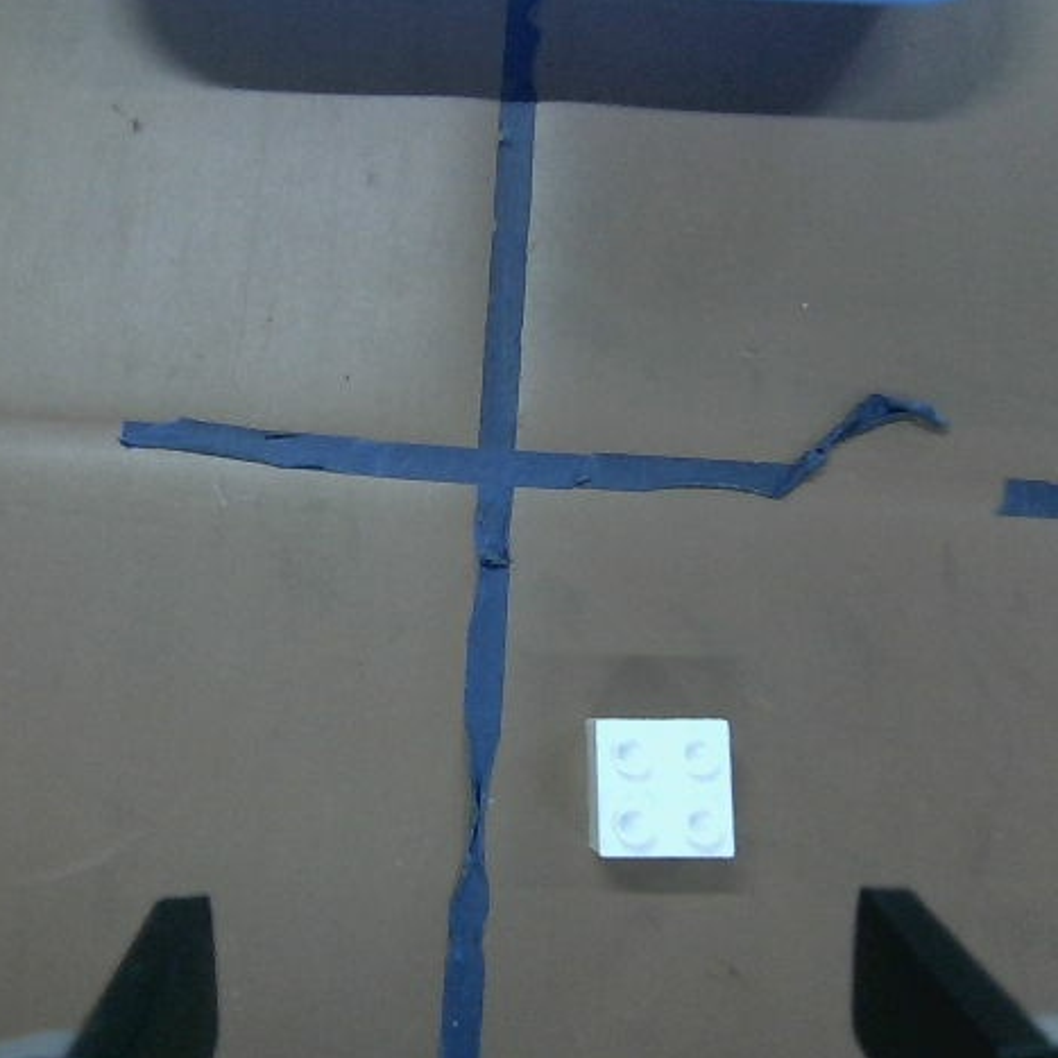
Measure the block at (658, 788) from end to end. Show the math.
Real size ≈ 3.3 cm
Edge pixels: (590, 788), (730, 788)
Size in pixels = 730 − 590 = 140 px
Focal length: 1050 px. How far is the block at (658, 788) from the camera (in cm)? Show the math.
Distance = focal length × real size / size in pixels = 1050 × 3.3 / 140 = 24.8 cm
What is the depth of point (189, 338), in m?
0.295
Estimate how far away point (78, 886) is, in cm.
26.8
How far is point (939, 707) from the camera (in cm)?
27.2
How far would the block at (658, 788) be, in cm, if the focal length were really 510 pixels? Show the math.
Distance = focal length × real size / size in pixels = 510 × 3.3 / 140 = 12.0 cm
